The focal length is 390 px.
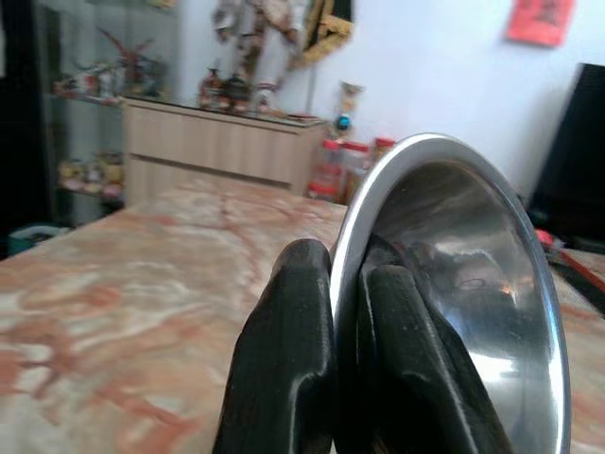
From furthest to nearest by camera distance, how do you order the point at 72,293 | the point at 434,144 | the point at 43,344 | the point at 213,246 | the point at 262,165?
the point at 262,165
the point at 213,246
the point at 72,293
the point at 43,344
the point at 434,144

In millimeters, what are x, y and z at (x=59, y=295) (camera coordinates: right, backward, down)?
(-274, -431, 79)

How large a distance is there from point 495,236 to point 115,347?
351 mm

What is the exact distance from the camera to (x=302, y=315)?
63mm

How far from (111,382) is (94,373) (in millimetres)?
19

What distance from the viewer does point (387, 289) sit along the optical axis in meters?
0.071

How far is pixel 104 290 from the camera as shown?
0.453 meters

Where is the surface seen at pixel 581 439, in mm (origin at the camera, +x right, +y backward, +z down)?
(258, -353, 198)

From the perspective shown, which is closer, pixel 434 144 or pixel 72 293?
pixel 434 144

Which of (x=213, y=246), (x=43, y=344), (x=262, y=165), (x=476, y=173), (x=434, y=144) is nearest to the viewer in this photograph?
(x=434, y=144)

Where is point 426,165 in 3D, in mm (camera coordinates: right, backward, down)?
(38, -117, -18)

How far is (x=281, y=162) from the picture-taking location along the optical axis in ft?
3.654

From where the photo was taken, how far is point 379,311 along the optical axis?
2.66 inches

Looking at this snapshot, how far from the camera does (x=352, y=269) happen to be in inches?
3.19

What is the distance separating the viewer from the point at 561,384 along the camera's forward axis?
5.86 inches

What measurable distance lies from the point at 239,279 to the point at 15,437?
11.65 inches

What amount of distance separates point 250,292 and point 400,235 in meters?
0.379

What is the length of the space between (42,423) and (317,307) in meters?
0.317

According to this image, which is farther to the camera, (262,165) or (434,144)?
(262,165)

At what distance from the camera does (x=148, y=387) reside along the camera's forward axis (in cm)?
32.8

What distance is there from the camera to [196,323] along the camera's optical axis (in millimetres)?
423
